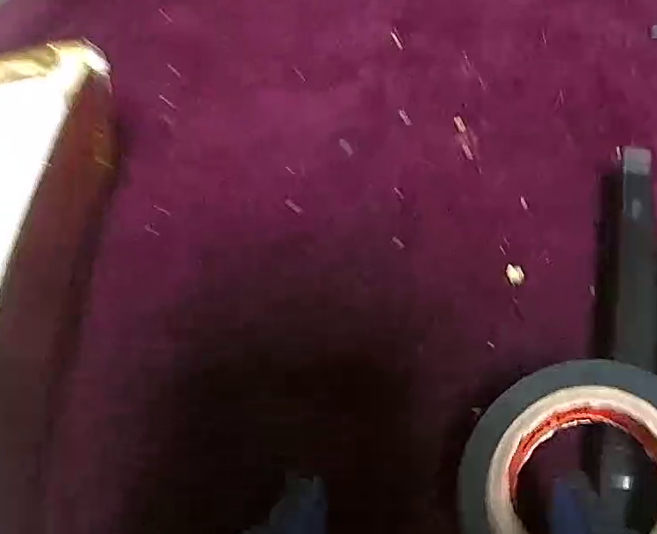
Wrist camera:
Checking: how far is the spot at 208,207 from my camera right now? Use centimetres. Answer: The depth is 18 cm.
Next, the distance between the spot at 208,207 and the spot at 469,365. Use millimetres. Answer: About 100 mm.
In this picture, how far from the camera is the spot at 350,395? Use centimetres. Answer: It's 14 cm away.
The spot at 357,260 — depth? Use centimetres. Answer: It's roughly 17 cm from the lens.
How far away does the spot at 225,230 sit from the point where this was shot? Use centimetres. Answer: About 18 cm from the camera.
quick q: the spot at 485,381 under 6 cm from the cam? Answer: no
